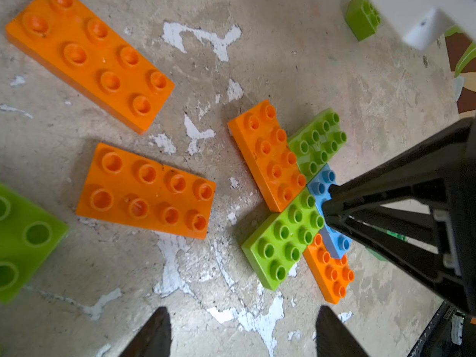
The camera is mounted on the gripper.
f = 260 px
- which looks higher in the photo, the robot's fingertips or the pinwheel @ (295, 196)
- The pinwheel @ (295, 196) is higher in the photo.
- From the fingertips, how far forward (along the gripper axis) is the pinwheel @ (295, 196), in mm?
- Around 89 millimeters forward.
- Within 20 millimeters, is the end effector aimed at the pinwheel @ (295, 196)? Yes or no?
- no
